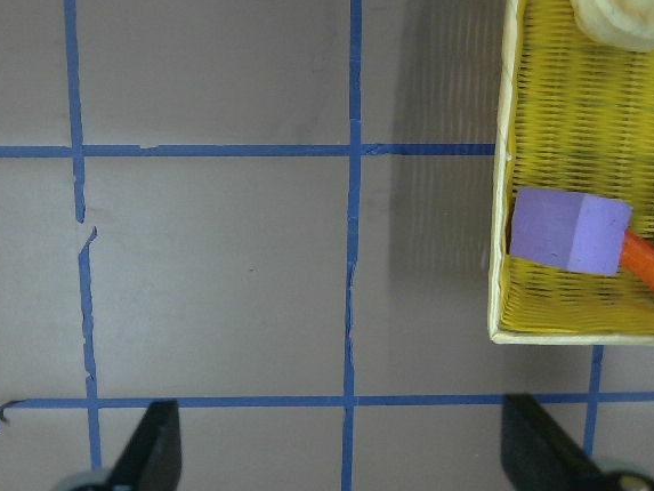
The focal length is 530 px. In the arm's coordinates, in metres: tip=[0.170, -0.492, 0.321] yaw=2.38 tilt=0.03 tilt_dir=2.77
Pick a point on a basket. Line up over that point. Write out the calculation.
Basket: pixel (581, 99)
Where the gripper would land: (305, 249)
Gap right in the picture ≈ 0.241 m
Gap up in the picture ≈ 0.126 m
Picture right, in the arm's axes = (cos(yaw), sin(yaw)) = (cos(2.38), sin(2.38)) = (-0.724, 0.690)
Picture up, in the arm's axes = (-sin(yaw), cos(yaw)) = (-0.690, -0.724)
Move = gap right * picture right + gap up * picture up = 0.241 * (-0.724, 0.690) + 0.126 * (-0.690, -0.724) = (-0.261, 0.075) m
Goal = tip + move = (0.170, -0.492) + (-0.261, 0.075) = (-0.091, -0.417) m
Distance to move = sqrt((-0.261)^2 + 0.075^2) = 0.272 m
Lined up before the move (within 0.02 m)? 0.272 >= 0.02, so no
